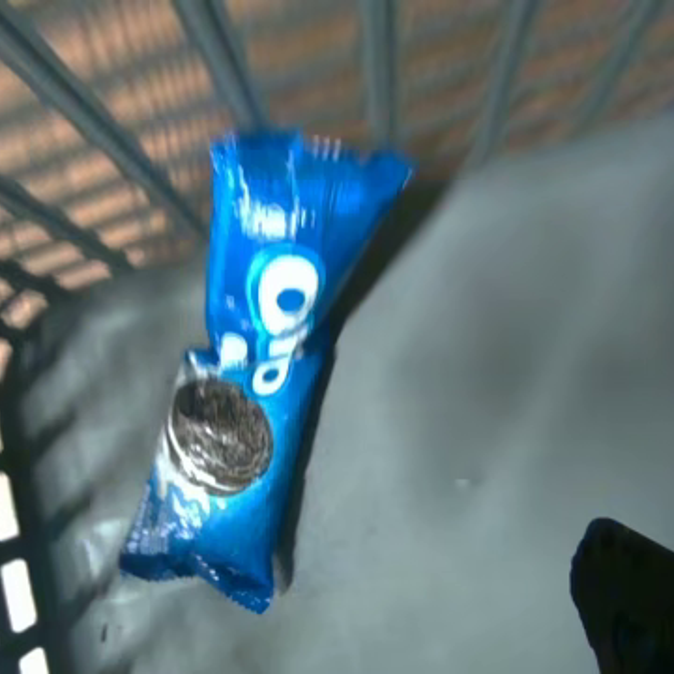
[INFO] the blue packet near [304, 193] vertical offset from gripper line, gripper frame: 3 centimetres up
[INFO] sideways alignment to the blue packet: 1 centimetre right
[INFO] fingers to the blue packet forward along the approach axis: 10 centimetres
